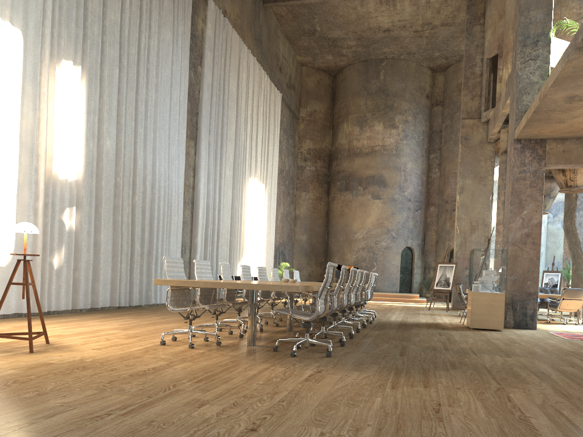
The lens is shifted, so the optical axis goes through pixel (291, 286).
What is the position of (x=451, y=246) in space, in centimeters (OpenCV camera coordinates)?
(770, -190, 2404)

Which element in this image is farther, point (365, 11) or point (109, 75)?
point (365, 11)

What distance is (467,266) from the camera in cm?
1700

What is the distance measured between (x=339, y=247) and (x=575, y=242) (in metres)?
11.3

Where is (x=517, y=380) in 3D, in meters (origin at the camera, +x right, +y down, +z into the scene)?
(2.04, 0.85, 4.51)

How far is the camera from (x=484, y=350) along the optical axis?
21.5ft

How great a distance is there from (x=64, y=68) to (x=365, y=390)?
8.01 meters

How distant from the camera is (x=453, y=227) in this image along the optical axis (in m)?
24.0

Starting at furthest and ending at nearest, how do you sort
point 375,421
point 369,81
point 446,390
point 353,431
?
point 369,81 → point 446,390 → point 375,421 → point 353,431

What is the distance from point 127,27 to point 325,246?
56.8 ft

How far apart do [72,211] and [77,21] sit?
3373mm

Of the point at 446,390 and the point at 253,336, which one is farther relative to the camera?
the point at 253,336

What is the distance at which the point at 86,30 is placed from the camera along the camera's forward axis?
9114mm

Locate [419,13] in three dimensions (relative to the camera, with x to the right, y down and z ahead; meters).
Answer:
(5.11, -10.84, 19.91)

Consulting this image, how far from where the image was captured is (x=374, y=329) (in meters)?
8.79

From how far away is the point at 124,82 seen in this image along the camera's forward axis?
10229mm

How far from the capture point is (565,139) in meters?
9.95

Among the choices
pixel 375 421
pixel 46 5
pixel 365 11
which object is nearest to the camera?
pixel 375 421

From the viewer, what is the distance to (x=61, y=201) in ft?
28.6

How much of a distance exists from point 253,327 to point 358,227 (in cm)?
1913

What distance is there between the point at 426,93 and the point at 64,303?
21.5 meters

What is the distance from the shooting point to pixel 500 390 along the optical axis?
403 centimetres

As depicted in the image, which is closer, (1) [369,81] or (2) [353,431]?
(2) [353,431]
